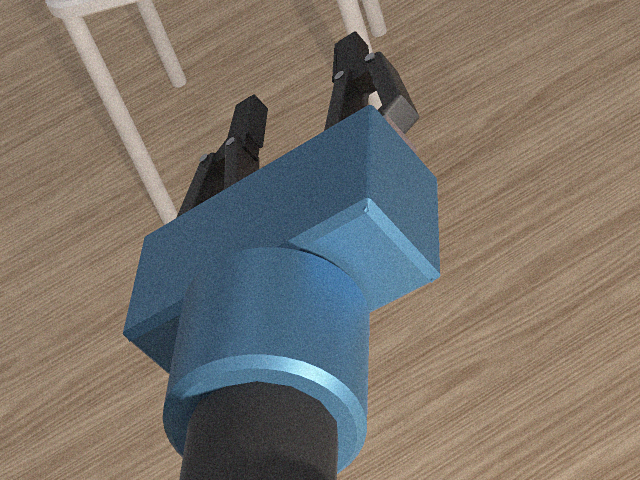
Distance of pixel <46, 100> from the lens?

Approx. 2.48 m.

For this image, determine the depth of pixel <533, 449>.

Approx. 1.65 m.

Depth to pixel <602, 103>, please.

Approx. 2.06 m.

Could you estimate how far pixel <239, 158> is from the camera?

Approx. 0.54 m.

how far is it pixel <533, 449> to pixel <602, 103>

Approx. 0.66 m.

Need depth of pixel <214, 360> from the camera.

Approx. 0.40 m.

Camera-to-pixel <453, 255> range?

Approx. 1.92 m.

